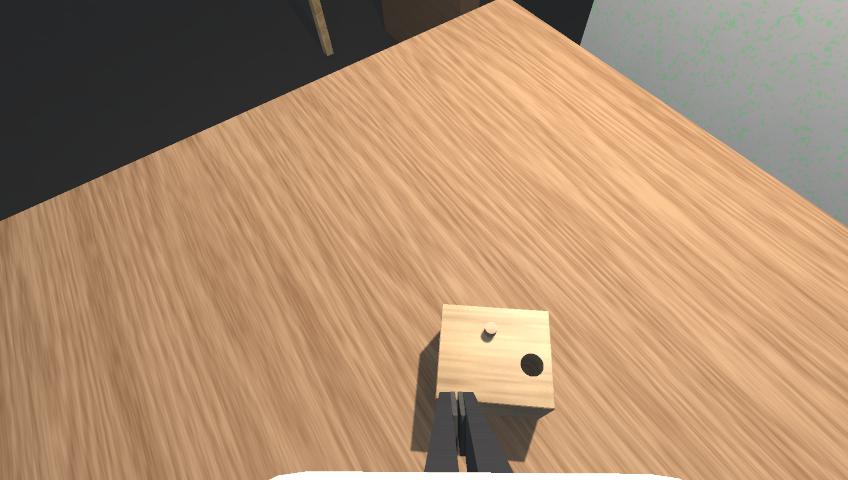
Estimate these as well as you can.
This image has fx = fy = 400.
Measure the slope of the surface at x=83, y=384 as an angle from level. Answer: ~0°
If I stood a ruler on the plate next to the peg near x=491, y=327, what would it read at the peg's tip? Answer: ~0.7 cm
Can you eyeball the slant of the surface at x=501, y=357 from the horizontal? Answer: ~0°
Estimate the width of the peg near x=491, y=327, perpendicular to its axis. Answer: ~0.7 cm
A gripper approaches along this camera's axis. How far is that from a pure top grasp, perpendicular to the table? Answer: ~30°
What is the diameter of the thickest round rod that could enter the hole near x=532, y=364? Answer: ~1.3 cm
